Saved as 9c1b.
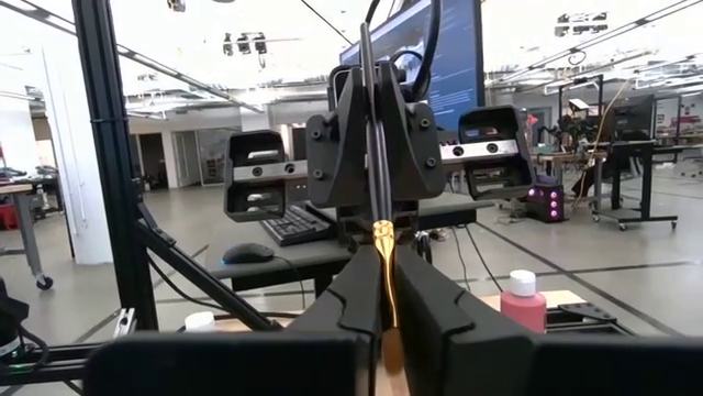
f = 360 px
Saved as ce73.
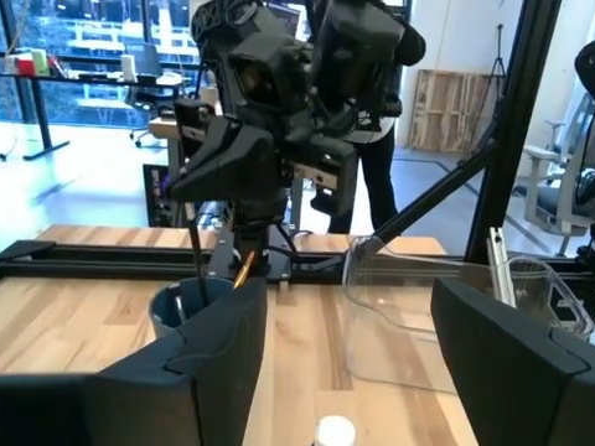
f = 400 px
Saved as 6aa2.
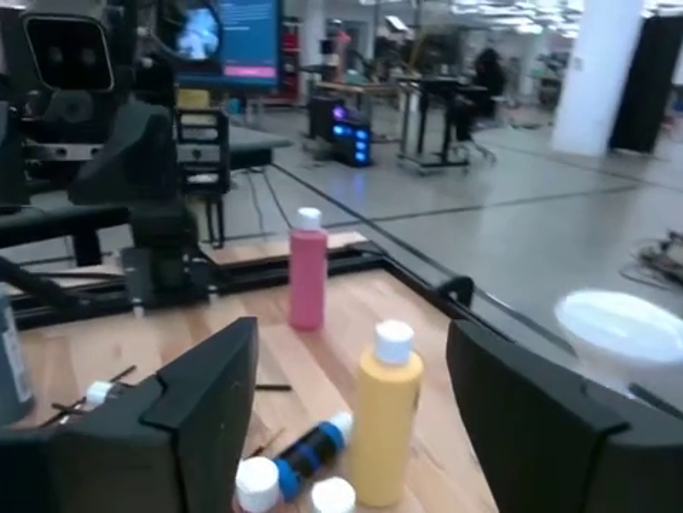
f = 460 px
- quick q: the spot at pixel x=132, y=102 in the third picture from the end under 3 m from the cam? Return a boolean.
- false
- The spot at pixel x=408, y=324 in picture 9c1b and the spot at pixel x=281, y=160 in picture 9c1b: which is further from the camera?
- The spot at pixel x=281, y=160 in picture 9c1b.
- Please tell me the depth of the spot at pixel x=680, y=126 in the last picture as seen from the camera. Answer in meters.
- About 6.120 m from the camera.
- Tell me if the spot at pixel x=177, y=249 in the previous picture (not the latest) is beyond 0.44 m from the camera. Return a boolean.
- true
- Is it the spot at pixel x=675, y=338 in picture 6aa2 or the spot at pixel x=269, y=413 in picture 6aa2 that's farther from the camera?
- The spot at pixel x=269, y=413 in picture 6aa2, it's more distant.
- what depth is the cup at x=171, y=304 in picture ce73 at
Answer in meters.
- Estimated at 0.380 m.
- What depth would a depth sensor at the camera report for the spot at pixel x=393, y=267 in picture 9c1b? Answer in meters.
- Depth: 0.097 m.
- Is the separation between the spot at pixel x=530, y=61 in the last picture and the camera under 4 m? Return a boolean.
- false
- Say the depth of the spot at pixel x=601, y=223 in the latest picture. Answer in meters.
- About 3.827 m.
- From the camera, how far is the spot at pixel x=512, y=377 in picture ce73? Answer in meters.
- I'd say 0.069 m.
